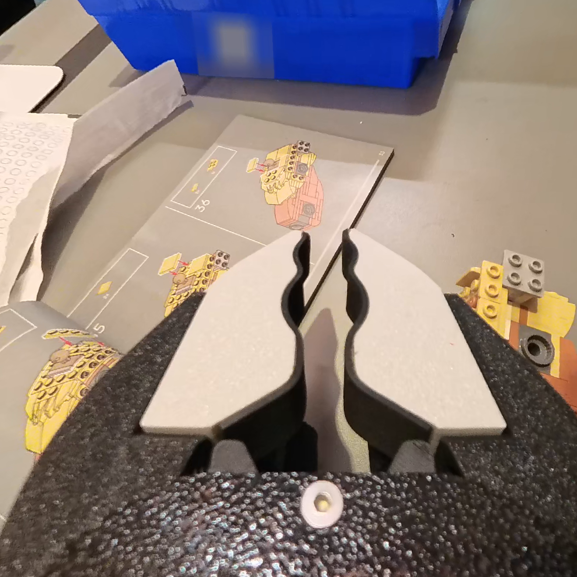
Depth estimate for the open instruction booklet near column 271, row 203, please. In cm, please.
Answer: Along the camera's viewing axis, the open instruction booklet near column 271, row 203 is 21.9 centimetres out.
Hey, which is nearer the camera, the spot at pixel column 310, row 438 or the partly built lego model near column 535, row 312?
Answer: Of the spot at pixel column 310, row 438 and the partly built lego model near column 535, row 312, the one in front from the camera's view is the partly built lego model near column 535, row 312.
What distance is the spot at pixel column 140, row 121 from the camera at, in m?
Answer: The spot at pixel column 140, row 121 sits 0.281 metres from the camera.
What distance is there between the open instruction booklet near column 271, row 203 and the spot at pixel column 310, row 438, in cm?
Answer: The vector from the open instruction booklet near column 271, row 203 to the spot at pixel column 310, row 438 has a length of 13.5 centimetres.
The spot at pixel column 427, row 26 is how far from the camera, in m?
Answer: The depth of the spot at pixel column 427, row 26 is 0.189 metres.
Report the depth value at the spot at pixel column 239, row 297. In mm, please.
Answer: In camera coordinates, the spot at pixel column 239, row 297 has a depth of 95 millimetres.
